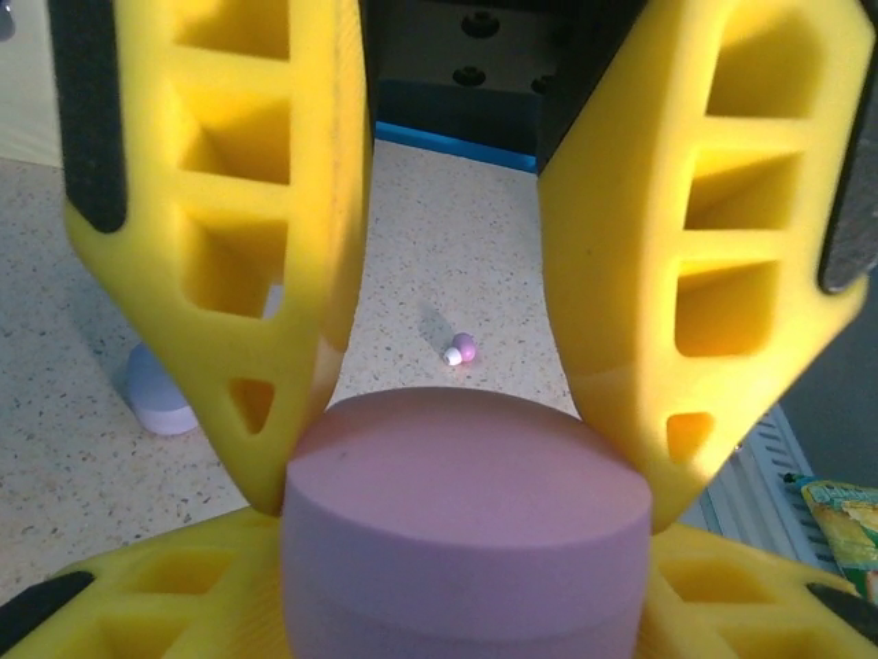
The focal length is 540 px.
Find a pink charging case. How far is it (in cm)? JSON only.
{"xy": [464, 525], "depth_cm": 4.4}
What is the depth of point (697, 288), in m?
0.07
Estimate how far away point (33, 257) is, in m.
0.36
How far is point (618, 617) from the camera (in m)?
0.05
